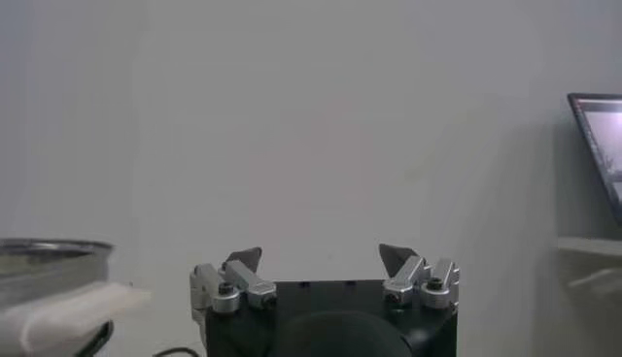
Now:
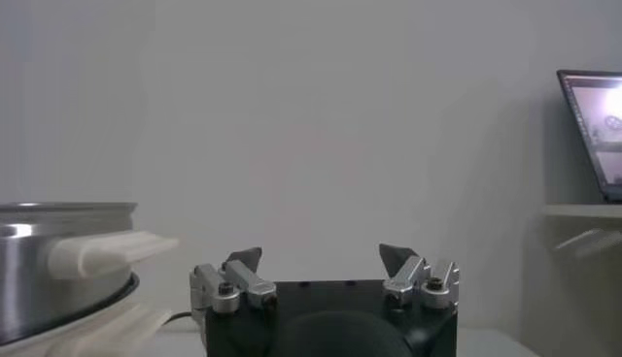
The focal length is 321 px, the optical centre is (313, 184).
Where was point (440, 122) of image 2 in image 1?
[444, 149]
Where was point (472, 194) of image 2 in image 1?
[479, 224]
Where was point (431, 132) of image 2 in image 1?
[434, 159]
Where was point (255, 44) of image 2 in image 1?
[253, 69]
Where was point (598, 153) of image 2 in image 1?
[614, 184]
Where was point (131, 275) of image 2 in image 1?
[105, 324]
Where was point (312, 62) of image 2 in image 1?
[311, 88]
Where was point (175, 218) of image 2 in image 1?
[169, 247]
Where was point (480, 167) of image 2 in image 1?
[487, 196]
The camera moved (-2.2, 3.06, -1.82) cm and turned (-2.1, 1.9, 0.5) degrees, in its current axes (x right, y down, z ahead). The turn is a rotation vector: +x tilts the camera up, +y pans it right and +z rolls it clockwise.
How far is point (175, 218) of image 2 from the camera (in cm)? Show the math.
Same point in image 1: (169, 247)
Lens distortion: small
Without the rotation = (169, 247) rotated by (2.1, -1.9, -0.5) degrees = (158, 237)
Disparity in y = 237 − 218 = 19 px
Pixels from centre = 237 − 184 = 53 px
Depth = (focal length × move down − pixels from centre × move ahead) ÷ disparity = (321 × 3.06 − 53 × (-1.82)) ÷ 19 = (982.26 − (-96.46)) ÷ 19 = 1078.72 ÷ 19 = 56.8 cm
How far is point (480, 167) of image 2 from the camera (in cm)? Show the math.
Same point in image 1: (487, 196)
Lens distortion: small
Without the rotation = (487, 196) rotated by (2.1, -1.9, -0.5) degrees = (473, 183)
Disparity in y = 183 − 167 = 16 px
Pixels from centre = 183 − 184 = -1 px
Depth = (focal length × move down − pixels from centre × move ahead) ÷ disparity = (321 × 3.06 − (-1) × (-1.82)) ÷ 16 = (982.26 − 1.82) ÷ 16 = 980.44 ÷ 16 = 61.3 cm
